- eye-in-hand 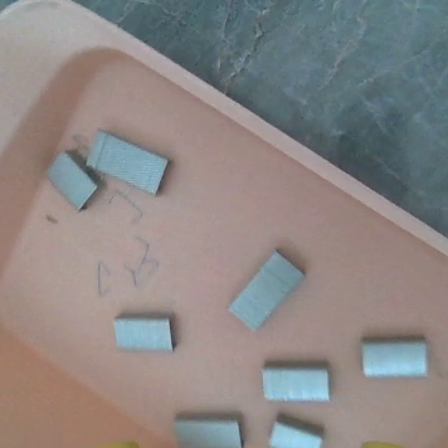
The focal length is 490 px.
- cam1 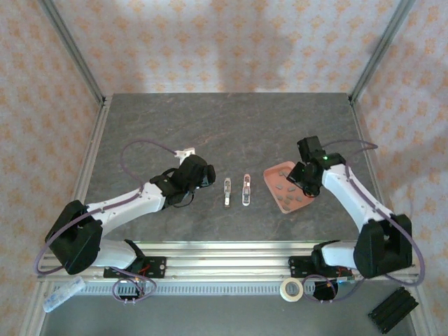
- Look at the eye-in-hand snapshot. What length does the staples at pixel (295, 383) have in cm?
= 2.3
